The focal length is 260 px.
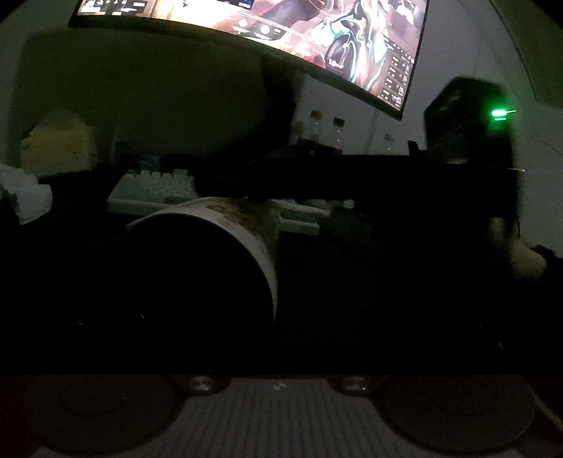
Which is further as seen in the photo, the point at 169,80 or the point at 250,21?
the point at 169,80

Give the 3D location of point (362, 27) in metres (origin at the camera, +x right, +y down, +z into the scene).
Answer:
(0.146, -0.390, 0.330)

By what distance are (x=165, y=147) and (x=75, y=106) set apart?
0.26 m

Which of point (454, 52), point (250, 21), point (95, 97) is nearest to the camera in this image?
point (250, 21)

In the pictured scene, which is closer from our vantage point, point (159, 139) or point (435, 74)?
point (159, 139)

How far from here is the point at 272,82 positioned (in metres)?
0.54

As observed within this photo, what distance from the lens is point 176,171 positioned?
455mm

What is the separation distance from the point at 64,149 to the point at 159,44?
31.7 cm

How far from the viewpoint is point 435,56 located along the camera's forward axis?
24.74 inches

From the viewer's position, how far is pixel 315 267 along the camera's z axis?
303 mm

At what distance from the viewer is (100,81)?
397 mm

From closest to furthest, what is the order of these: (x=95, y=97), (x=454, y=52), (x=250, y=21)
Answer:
(x=250, y=21), (x=95, y=97), (x=454, y=52)

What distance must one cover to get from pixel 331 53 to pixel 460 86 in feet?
1.11

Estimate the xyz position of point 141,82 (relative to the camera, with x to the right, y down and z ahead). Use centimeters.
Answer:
(-30.7, -36.2, 44.1)

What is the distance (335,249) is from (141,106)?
0.51 meters

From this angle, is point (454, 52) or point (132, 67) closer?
point (132, 67)

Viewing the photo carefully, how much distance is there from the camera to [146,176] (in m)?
0.37

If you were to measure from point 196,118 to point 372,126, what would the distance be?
500mm

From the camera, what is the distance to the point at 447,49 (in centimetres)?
62.4

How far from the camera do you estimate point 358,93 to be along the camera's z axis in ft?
1.32

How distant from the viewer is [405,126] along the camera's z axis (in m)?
0.73

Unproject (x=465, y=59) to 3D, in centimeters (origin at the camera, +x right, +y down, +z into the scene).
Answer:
(77.2, -77.6, 66.9)

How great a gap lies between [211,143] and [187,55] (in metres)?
0.23
